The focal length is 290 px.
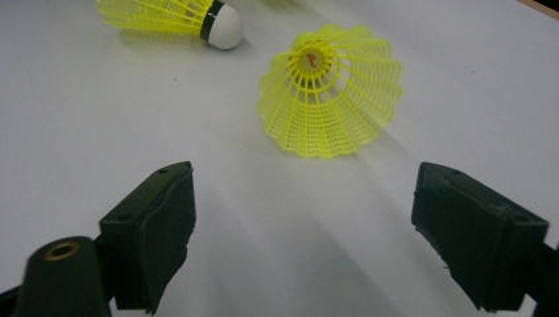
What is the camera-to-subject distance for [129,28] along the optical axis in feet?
0.607

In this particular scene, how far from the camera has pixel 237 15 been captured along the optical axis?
7.21 inches

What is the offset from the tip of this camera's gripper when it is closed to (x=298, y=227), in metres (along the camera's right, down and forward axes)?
(0.000, 0.024, 0.013)

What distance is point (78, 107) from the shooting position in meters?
0.151

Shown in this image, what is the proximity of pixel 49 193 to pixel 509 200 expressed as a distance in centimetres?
16.3

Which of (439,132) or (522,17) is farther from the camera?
(522,17)

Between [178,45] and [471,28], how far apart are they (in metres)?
0.258

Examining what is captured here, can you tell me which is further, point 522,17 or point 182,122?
point 522,17

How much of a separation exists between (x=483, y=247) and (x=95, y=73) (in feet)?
0.654

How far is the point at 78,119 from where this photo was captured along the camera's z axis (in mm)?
146

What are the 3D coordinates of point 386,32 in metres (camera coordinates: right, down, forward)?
(0.090, -0.105, 0.237)

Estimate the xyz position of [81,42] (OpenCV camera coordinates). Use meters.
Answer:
(-0.127, -0.074, 0.182)

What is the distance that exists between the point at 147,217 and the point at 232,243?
0.059 meters

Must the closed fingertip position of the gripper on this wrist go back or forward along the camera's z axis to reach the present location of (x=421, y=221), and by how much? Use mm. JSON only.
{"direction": "back", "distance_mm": 21}

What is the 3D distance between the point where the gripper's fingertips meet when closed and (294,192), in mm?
25

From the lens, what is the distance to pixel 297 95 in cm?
16.6

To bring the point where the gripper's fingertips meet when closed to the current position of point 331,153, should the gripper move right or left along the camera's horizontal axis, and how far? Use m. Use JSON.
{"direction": "right", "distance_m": 0.019}

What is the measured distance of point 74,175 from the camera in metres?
0.128

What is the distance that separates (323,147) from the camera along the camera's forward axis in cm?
15.2

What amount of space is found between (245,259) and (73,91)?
133mm

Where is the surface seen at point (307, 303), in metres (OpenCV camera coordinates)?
(0.011, 0.055, 0.108)

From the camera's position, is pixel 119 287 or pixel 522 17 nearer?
pixel 119 287

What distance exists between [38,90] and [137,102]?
0.173 ft

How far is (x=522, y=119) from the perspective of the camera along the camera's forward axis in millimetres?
191

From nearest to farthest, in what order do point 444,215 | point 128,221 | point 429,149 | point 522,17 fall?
point 128,221 < point 444,215 < point 429,149 < point 522,17

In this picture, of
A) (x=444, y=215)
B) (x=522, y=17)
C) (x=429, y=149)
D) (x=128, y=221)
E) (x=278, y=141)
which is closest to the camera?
(x=128, y=221)

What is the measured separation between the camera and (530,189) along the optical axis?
155 mm
